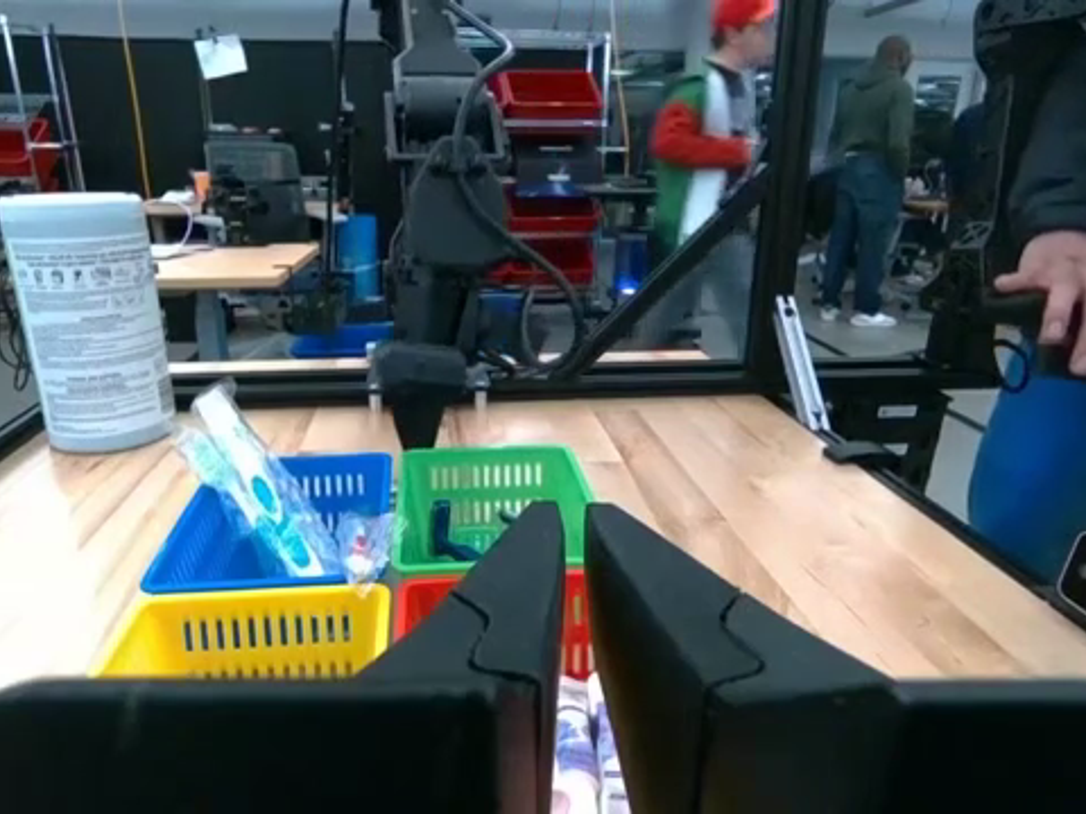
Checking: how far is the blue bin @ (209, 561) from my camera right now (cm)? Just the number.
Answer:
38.8
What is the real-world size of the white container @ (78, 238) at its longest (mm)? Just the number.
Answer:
212
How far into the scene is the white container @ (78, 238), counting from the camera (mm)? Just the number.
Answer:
573
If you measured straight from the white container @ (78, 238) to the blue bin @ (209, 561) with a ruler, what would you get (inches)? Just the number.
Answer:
13.3
